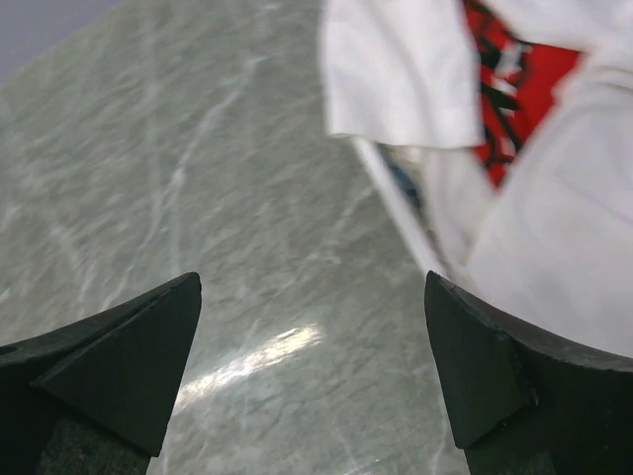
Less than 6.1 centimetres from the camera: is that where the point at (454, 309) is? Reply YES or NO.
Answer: NO
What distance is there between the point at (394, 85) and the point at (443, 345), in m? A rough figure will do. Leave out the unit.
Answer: 0.18
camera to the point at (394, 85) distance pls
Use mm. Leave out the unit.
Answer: 252
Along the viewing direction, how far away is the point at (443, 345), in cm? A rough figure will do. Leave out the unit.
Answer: 13
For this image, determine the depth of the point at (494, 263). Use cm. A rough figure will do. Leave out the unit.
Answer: 25
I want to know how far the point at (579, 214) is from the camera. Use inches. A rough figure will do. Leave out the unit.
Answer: 9
